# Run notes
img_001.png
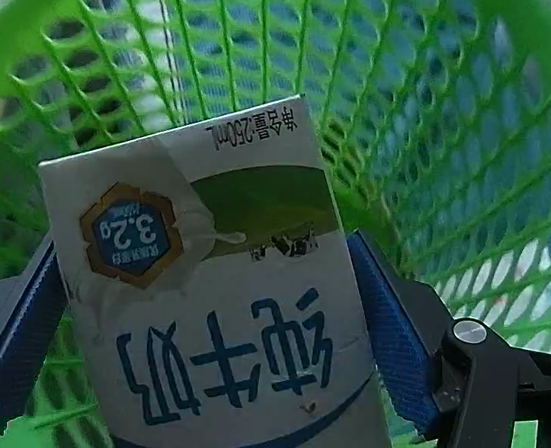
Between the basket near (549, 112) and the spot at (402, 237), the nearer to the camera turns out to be the basket near (549, 112).
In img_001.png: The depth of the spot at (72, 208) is 9.5 cm.
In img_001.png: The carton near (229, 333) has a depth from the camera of 9.7 cm.
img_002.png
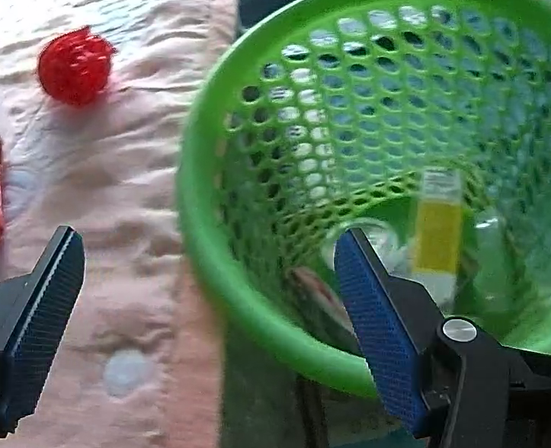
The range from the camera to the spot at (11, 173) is 29.4 cm.
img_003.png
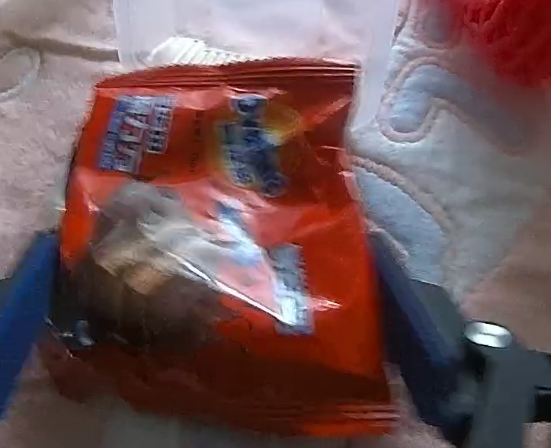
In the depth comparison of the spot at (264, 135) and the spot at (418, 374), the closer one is the spot at (418, 374).
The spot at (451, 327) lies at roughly 8.7 cm from the camera.
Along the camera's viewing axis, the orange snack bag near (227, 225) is 11.8 cm out.
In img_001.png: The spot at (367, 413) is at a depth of 9.8 cm.
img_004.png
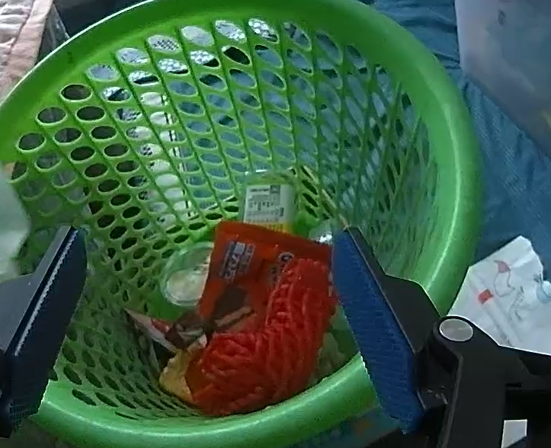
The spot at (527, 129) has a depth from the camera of 50.6 cm.
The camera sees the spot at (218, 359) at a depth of 25.4 cm.
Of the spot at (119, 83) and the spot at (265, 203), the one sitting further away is the spot at (265, 203).
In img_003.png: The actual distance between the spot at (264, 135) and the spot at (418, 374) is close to 7.7 cm.
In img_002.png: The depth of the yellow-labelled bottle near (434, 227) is 35.1 cm.
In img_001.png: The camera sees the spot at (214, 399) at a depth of 9.4 cm.
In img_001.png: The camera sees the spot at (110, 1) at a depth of 19.1 cm.
